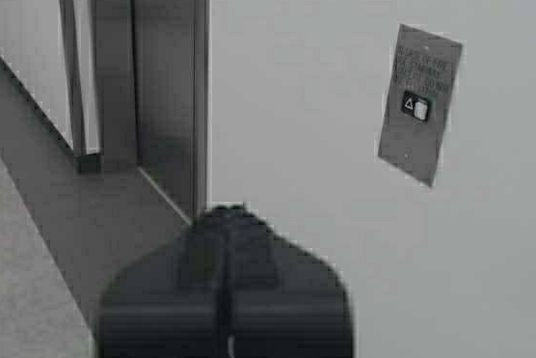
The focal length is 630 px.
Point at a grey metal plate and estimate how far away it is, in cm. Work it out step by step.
Pixel: (425, 64)
Opposite edges: (403, 170), (431, 34)
Apparent span = √((431 - 403)² + (170 - 34)²) = 139 px
True span ≈ 19.7 cm
Distance from the camera = focal length × true span / apparent span = 630 × 19.7 / 139 = 89.3 cm
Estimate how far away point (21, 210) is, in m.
2.302
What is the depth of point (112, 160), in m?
2.621
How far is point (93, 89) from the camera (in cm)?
246.5
